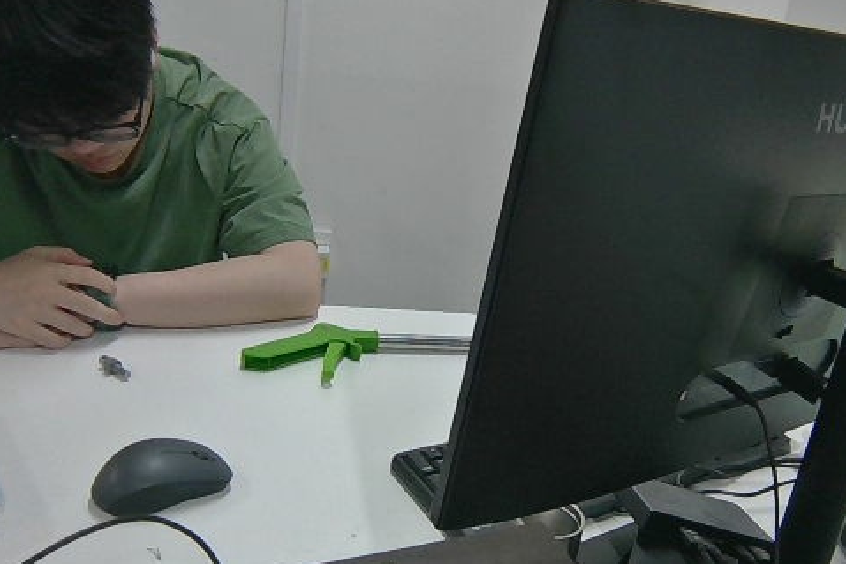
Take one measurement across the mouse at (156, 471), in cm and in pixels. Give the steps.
Physical span ≈ 6.1 cm
Edges: (146, 438), (168, 505)
Span in pixels = √((168 - 146)² + (505 - 438)²) = 71 px
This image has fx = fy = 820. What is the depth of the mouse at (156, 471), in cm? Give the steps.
Depth = focal length × physical span / span in pixels = 820 × 6.1 / 71 = 70.5 cm
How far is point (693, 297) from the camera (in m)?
0.511
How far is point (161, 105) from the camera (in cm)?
101.8
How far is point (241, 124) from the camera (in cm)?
106.0
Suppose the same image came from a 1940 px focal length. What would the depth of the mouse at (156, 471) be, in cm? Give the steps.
Depth = focal length × physical span / span in pixels = 1940 × 6.1 / 71 = 166.7 cm
